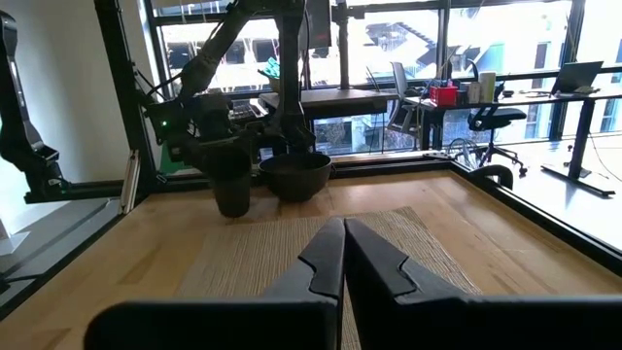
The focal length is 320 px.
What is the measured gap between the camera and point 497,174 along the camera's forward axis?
652 millimetres

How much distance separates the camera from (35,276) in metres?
0.425

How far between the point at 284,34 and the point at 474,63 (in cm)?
312.5

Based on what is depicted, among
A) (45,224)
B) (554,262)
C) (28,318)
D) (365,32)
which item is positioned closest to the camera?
(28,318)

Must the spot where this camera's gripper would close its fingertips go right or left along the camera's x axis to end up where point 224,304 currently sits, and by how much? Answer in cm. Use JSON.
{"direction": "left", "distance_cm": 2.1}

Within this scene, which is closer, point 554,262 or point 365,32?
point 554,262

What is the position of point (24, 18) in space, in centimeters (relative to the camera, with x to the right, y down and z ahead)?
(-230.7, -123.4, 248.0)

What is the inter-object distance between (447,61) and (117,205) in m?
3.518

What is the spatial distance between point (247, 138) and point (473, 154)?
10.476 feet

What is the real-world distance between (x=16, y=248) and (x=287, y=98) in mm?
2456

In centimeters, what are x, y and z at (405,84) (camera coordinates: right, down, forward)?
(87.5, -89.5, 309.7)

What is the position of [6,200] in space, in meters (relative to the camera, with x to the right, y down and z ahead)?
(-2.194, 0.180, 2.212)

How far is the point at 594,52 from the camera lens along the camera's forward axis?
11.003 ft

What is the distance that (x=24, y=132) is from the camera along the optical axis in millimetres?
630

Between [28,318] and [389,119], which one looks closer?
[28,318]

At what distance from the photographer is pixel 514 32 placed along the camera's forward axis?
334.7 cm

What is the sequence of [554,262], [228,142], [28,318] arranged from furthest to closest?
[228,142] > [554,262] > [28,318]

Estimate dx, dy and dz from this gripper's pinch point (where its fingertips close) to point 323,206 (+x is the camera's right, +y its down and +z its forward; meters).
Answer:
(0.002, 0.042, 0.502)

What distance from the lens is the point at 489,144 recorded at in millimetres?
3333

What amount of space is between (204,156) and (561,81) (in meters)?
3.003

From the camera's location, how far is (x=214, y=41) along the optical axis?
24.05 inches

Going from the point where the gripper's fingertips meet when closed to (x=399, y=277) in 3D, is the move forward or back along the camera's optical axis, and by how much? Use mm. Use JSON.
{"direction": "back", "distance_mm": 44}

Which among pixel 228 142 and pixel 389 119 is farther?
pixel 389 119

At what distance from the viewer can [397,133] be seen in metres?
3.194

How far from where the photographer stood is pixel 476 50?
3385 millimetres

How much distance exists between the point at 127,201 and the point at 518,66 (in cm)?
402.1

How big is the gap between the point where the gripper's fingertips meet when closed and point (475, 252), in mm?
397
